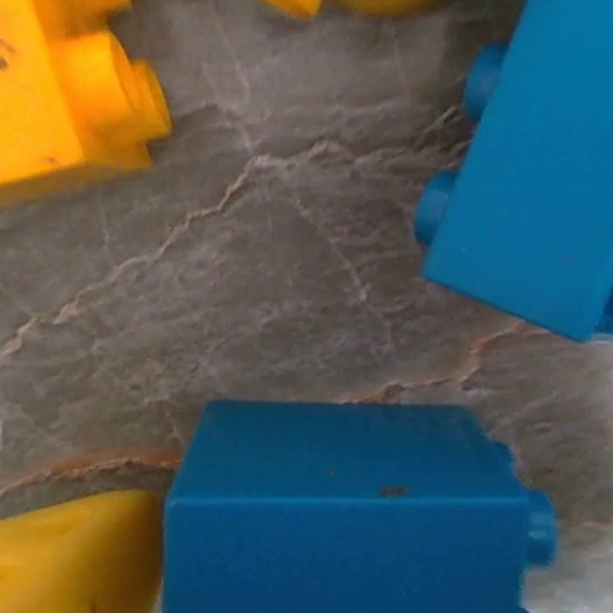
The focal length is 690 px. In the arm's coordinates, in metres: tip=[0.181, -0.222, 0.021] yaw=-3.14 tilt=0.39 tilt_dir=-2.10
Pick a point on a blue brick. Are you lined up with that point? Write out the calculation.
Blue brick: pixel (341, 552)
Going straight down, the gripper lands at: (420, 526)
Error right in the image ≈ -0.012 m
Error up in the image ≈ 0.009 m (measured parallel to the ground, though from here the point appears below the landing spot)
Image right, in the arm's axes = (cos(yaw), sin(yaw)) = (cos(-3.14), sin(-3.14)) = (-1.000, -0.002)
Image up, in the arm's axes = (-sin(yaw), cos(yaw)) = (0.002, -1.000)
Move = error right * image right + error up * image up = -0.012 * (-1.000, -0.002) + 0.009 * (0.002, -1.000) = (0.012, -0.009) m
Goal = tip + move = (0.181, -0.222) + (0.012, -0.009) = (0.193, -0.231) m
Distance to move = sqrt(0.012^2 + (-0.009)^2) = 0.015 m
Lined up (within 0.02 m)? 0.015 < 0.02, so yes
